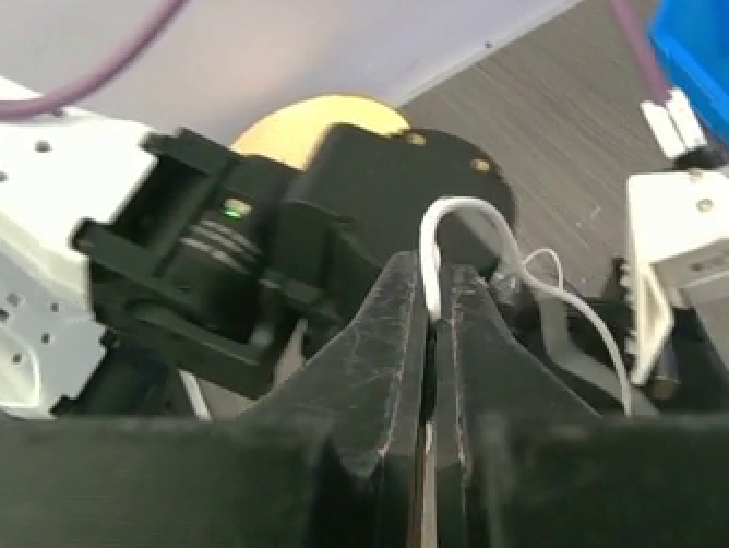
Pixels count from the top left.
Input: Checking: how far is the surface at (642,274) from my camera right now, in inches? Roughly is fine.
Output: The surface at (642,274) sits about 11 inches away.
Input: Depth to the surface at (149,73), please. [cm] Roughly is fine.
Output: About 79 centimeters from the camera.
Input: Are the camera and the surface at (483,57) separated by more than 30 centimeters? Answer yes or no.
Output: Yes.
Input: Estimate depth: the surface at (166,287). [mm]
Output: It's 304 millimeters away.
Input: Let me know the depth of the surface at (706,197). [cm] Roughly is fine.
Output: Close to 27 centimeters.
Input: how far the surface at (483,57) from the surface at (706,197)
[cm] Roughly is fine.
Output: Estimated: 60 centimeters.
